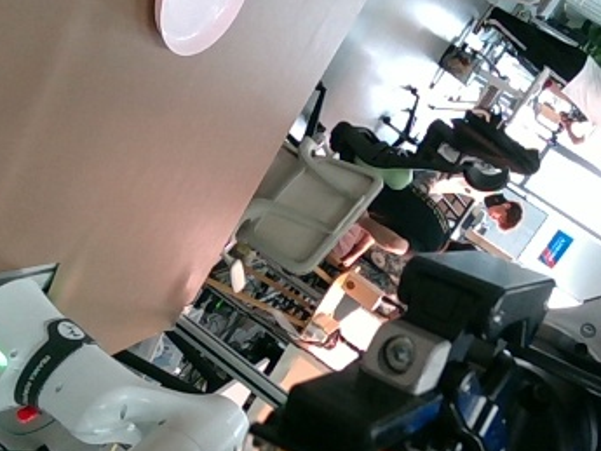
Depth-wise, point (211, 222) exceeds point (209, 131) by 25.0 cm.
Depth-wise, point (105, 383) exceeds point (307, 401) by 72.0 cm.
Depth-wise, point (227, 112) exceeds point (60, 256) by 19.6 cm.
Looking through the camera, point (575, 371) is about 24.1 cm away.
